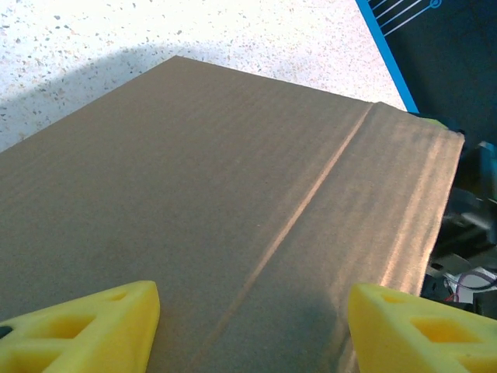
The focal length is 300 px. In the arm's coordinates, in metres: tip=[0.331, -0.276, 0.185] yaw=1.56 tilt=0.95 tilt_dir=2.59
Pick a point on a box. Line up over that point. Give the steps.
Box: pixel (256, 194)
Going straight down, the gripper lands at: (232, 295)
Error right in the picture ~ 0.019 m
Error up in the picture ~ 0.041 m
Picture right, in the arm's axes = (cos(yaw), sin(yaw)) = (cos(1.56), sin(1.56)) = (0.011, 1.000)
Picture up, in the arm's axes = (-sin(yaw), cos(yaw)) = (-1.000, 0.011)
Move = error right * picture right + error up * picture up = 0.019 * (0.011, 1.000) + 0.041 * (-1.000, 0.011) = (-0.041, 0.019) m
Goal = tip + move = (0.331, -0.276) + (-0.041, 0.019) = (0.290, -0.257) m
Distance to move = sqrt((-0.041)**2 + 0.019**2) = 0.045 m
Already lined up (within 0.02 m)? 0.045 >= 0.02, so no
